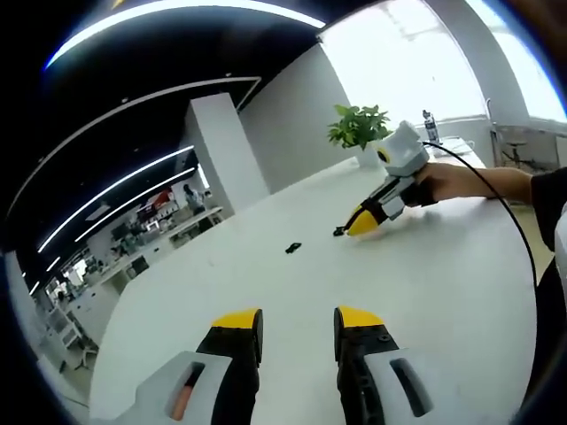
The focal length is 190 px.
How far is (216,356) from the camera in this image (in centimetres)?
5.5

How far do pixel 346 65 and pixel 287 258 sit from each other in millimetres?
2743

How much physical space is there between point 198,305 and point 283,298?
0.171m

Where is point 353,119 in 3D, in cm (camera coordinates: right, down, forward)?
(32.6, -53.9, 83.6)

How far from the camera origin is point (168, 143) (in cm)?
360.1

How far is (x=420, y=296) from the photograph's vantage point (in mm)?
143

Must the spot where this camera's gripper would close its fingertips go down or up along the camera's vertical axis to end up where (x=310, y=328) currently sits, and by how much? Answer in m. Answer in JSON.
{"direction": "down", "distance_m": 0.060}

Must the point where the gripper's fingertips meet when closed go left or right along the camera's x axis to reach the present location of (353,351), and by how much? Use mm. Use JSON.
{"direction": "right", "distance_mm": 25}

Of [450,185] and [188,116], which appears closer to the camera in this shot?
[450,185]

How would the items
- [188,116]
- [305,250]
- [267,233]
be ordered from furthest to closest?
1. [188,116]
2. [267,233]
3. [305,250]

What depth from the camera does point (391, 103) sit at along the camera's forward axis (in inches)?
68.05

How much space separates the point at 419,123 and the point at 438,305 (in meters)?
2.377

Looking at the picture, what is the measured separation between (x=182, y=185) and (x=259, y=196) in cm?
248.5

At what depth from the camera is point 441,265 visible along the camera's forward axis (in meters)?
0.159

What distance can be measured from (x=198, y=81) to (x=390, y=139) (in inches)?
126.16

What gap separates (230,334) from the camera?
7.3 cm

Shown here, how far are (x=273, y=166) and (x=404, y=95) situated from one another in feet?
9.288

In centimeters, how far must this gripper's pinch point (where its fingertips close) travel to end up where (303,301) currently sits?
10.3

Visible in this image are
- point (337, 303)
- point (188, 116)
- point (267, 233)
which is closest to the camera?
point (337, 303)

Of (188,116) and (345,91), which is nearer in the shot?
(345,91)

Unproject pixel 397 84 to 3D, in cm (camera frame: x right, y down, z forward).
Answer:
(128.0, -166.6, 153.1)

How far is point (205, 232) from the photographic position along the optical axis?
3.047 feet

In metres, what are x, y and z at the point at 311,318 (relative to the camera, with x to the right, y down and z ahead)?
(0.021, 0.105, 0.184)

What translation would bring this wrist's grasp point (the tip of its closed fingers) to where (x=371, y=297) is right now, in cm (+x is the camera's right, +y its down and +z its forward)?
(8.8, 3.1, 5.1)

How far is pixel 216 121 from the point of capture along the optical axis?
10.386 feet

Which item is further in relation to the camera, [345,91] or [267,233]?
[345,91]

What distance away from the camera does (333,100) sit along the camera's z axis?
85.91 inches
